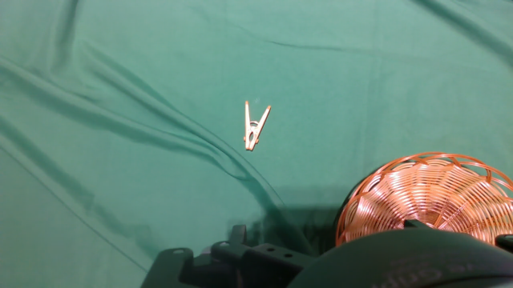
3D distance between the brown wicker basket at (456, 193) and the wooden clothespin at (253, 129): 9.4 inches
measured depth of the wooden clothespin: 16.6 inches
